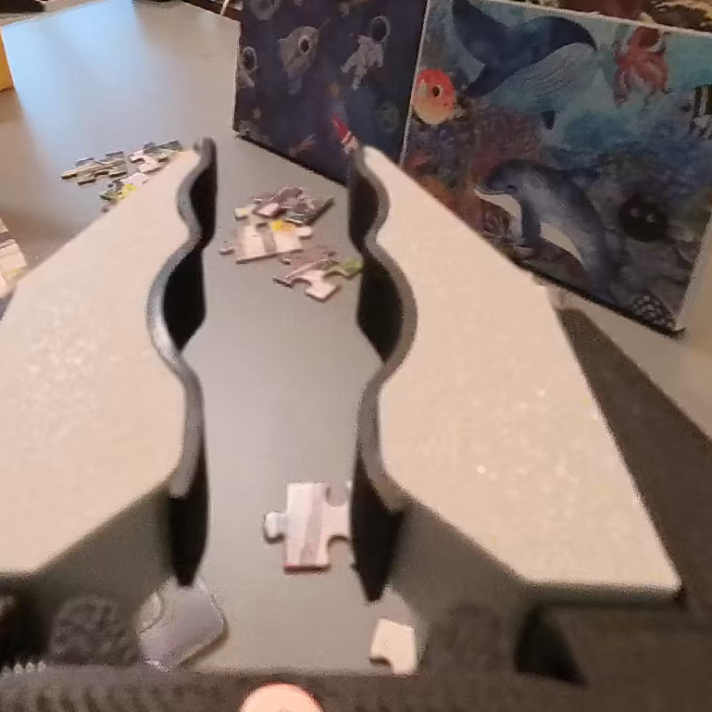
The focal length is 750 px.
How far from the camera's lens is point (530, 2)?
0.30m

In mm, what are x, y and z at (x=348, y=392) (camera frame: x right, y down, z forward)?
(-5, 10, 295)

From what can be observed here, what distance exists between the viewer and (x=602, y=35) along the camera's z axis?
0.933 feet

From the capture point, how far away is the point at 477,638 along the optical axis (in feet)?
0.21

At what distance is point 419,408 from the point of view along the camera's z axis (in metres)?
0.08

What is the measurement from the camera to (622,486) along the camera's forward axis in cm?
7.7

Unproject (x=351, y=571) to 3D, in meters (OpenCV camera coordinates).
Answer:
(-0.003, 0.060, 0.240)

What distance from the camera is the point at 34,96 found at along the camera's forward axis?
0.56 meters

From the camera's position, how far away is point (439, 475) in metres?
0.08

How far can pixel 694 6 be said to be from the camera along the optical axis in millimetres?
258

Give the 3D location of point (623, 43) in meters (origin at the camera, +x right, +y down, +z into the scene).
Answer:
(0.102, -0.123, 0.280)

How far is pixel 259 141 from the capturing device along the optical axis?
45.5cm
